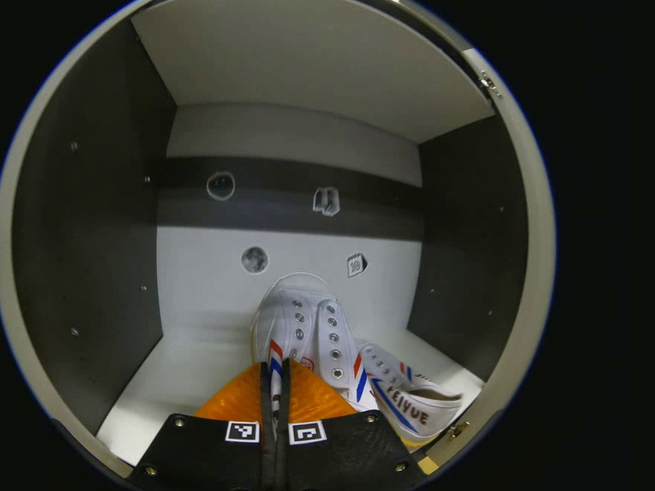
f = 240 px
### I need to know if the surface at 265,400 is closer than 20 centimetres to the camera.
yes

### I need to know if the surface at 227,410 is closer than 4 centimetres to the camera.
no

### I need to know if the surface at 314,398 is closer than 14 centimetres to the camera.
yes

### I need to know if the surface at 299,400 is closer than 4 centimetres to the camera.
no

